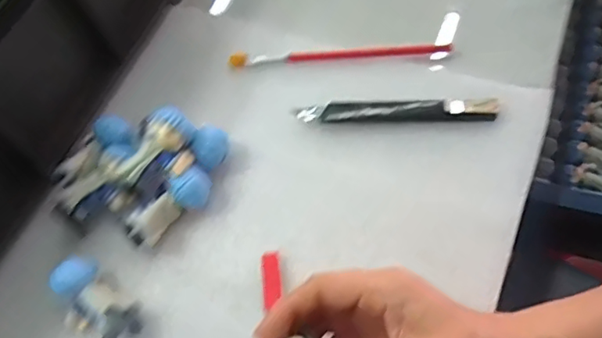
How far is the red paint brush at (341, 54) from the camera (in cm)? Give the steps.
Edges: (228, 61), (452, 44)
Physical size across the line of sight ~ 17.0 cm
Size in the image = sqrt((452 - 228)**2 + (61 - 44)**2) = 225 px
Focal length ~ 560 px
Depth = focal length * physical size / size in the image = 560 * 17.0 / 225 = 42.3 cm
